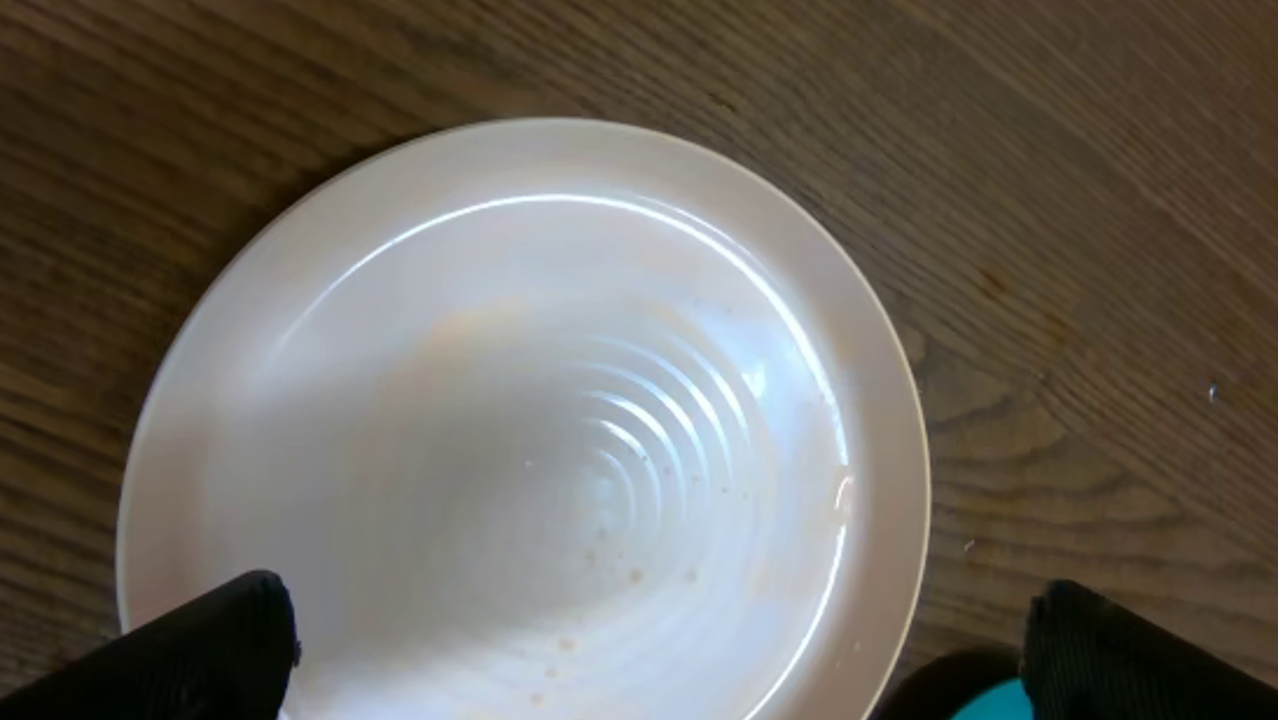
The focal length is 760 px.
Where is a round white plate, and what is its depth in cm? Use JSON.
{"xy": [538, 391], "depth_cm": 19.1}
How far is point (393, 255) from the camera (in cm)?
17.6
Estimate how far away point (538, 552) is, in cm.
19.3
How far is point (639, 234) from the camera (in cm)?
19.2
